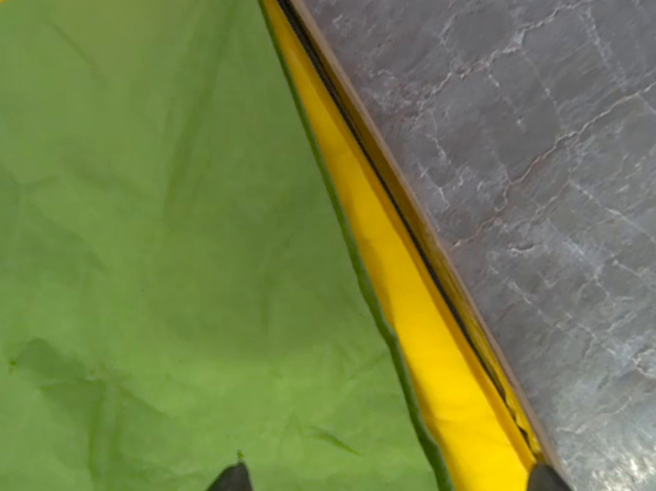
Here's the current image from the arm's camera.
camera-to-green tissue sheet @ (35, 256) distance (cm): 13.3
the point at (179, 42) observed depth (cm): 11.0
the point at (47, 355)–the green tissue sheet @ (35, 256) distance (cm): 2.5
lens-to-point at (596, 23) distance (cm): 12.8
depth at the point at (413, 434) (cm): 11.5
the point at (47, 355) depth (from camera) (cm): 13.6
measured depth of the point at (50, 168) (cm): 12.6
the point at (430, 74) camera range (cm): 14.1
